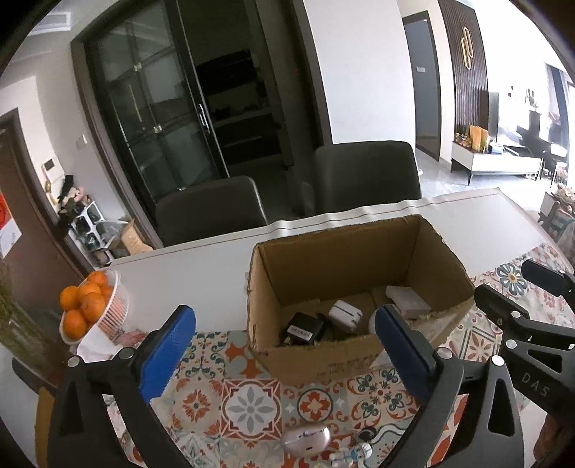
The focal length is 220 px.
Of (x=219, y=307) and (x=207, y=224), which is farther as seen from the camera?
(x=207, y=224)

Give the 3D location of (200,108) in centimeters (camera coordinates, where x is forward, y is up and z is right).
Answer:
(110.0, 83.4, -52.0)

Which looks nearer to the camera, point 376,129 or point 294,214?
point 376,129

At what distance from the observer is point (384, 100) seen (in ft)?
3.381

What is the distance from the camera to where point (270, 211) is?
78.71 inches

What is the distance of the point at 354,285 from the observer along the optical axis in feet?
1.120

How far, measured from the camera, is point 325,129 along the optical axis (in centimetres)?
115.4

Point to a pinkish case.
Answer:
(305,437)

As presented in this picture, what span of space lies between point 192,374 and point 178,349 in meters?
0.298

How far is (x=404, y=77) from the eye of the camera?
0.917 metres

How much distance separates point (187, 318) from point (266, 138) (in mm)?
3189

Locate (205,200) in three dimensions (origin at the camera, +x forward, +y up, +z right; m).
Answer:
(0.612, 0.130, -0.233)

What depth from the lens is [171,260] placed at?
55.8 cm

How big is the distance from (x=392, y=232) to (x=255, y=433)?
1.105 feet

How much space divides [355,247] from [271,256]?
114 mm

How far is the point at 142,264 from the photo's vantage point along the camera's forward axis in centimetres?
57.9

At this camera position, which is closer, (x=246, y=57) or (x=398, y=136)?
(x=398, y=136)

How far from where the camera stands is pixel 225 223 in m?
0.623
